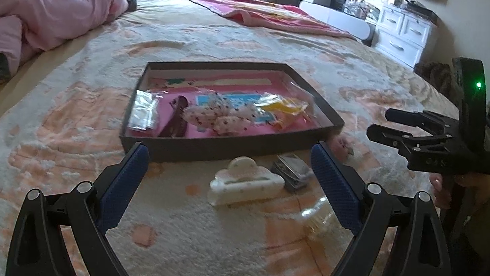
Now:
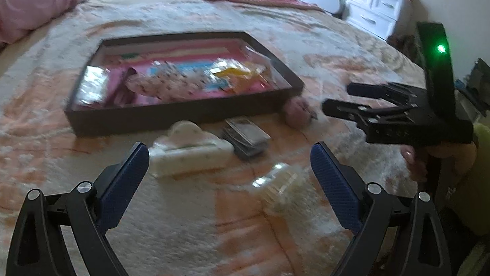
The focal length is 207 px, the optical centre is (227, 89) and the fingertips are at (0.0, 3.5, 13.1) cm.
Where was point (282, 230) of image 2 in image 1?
[319, 253]
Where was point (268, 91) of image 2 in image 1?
[313, 129]
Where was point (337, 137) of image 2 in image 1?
[369, 171]
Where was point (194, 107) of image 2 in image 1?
[248, 142]
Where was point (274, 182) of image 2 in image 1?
[319, 212]
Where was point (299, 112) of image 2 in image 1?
[339, 149]
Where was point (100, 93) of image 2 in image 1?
[152, 119]
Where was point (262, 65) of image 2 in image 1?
[305, 101]
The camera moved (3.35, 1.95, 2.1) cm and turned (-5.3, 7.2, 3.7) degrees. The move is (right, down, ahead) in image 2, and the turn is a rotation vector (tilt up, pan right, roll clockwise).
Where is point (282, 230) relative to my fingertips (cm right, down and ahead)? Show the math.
In image 1: (319, 253)
Lens distortion: too large to triangulate
Depth: about 14.1 cm
Right of the camera: about 4.6 cm
Down from the camera: about 11.9 cm
From the fingertips = (right, down, depth) - fingertips = (4.6, 11.9, 14.1) - (0.0, 3.5, 13.1) = (4.6, 8.4, 1.0) cm
Between the fingers? no
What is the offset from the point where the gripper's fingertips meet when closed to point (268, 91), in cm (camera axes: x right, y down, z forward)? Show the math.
In image 1: (313, 129)
Lens distortion: too large to triangulate
Depth: about 24.4 cm
Right of the camera = (x - centre x) * depth / focal length = (268 - 227) * 24.4 / 207 = 4.8 cm
Down from the camera = (y - centre y) * depth / focal length = (91 - 89) * 24.4 / 207 = 0.2 cm
From the fingertips = (right, down, depth) - fingertips = (4.8, 0.2, 24.4) - (0.0, 3.5, 13.1) = (4.8, -3.3, 11.3) cm
Between the fingers? no
